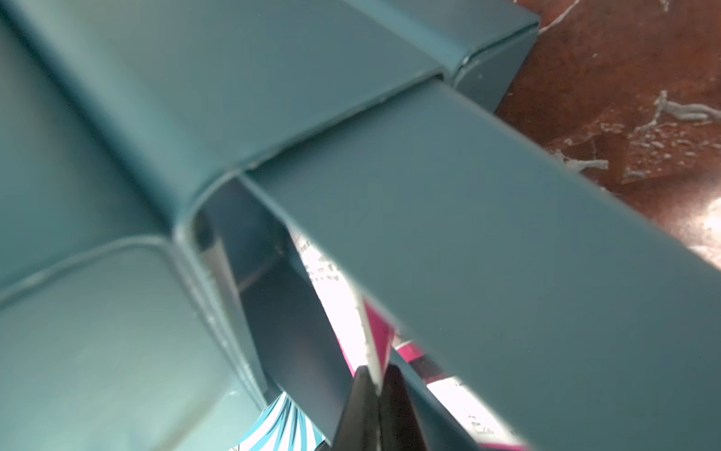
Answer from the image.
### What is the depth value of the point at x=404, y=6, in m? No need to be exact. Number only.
0.10

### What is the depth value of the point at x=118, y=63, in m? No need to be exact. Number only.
0.06

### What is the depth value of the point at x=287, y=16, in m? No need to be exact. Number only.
0.08

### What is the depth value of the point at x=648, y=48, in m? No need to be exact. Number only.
0.10

